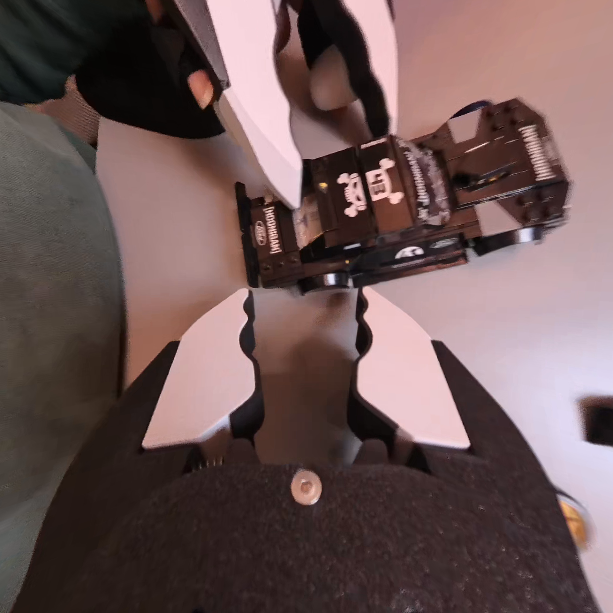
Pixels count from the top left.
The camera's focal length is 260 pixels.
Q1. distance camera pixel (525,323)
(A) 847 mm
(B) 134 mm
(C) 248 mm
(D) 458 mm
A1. B

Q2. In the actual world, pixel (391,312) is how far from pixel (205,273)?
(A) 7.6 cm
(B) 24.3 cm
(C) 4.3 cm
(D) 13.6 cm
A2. D

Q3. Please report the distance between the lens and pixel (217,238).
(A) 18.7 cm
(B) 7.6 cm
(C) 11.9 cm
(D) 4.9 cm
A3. A

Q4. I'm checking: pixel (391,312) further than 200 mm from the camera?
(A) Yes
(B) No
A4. B

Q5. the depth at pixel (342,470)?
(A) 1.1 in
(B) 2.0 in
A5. B

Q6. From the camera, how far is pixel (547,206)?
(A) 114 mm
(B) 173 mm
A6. A

